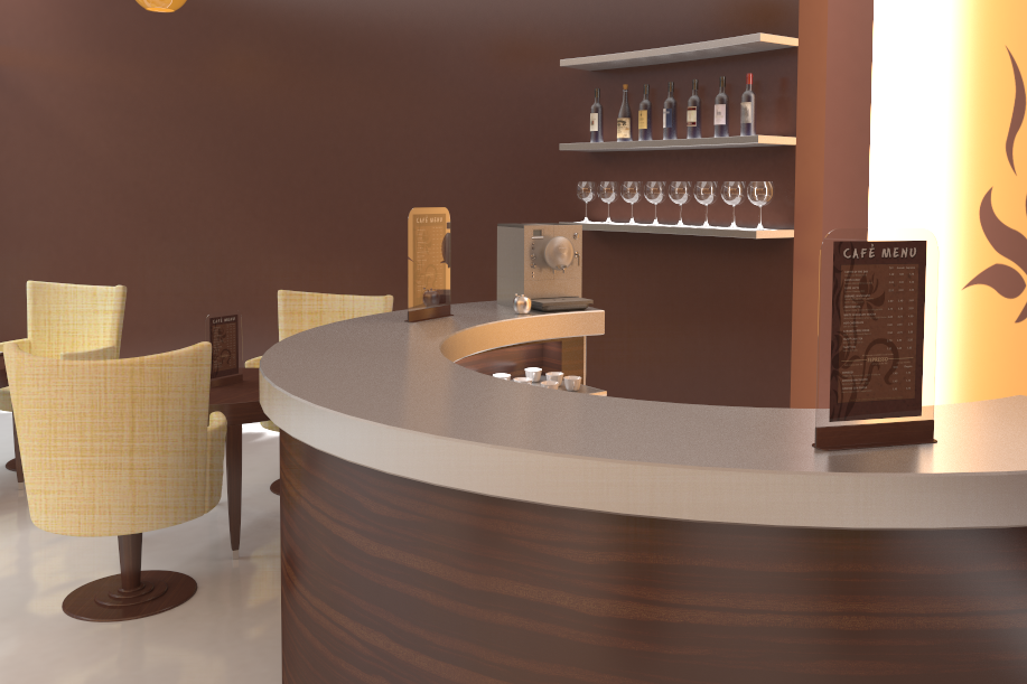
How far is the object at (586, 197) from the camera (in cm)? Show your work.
Edge pixels: (585, 181), (585, 222)
Physical size ≈ 22.8 cm
Size in the image = 222 - 181 = 41 px
Focal length ≈ 990 px
Distance from the camera = focal length · physical size / size in the image = 990 · 22.8 / 41 = 550.5 cm
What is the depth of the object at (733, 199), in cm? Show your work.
Edge pixels: (737, 181), (731, 229)
Physical size ≈ 22.9 cm
Size in the image = √((737 - 731)² + (229 - 181)²) = 48 px
Distance from the camera = focal length · physical size / size in the image = 990 · 22.9 / 48 = 472.3 cm
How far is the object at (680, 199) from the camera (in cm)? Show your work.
Edge pixels: (685, 181), (678, 226)
Physical size ≈ 23.0 cm
Size in the image = √((685 - 678)² + (226 - 181)²) = 46 px
Distance from the camera = focal length · physical size / size in the image = 990 · 23.0 / 46 = 495.0 cm
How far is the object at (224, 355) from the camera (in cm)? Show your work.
Edge pixels: (223, 315), (227, 384)
Physical size ≈ 31.7 cm
Size in the image = √((227 - 223)² + (384 - 315)²) = 69 px
Distance from the camera = focal length · physical size / size in the image = 990 · 31.7 / 69 = 454.8 cm
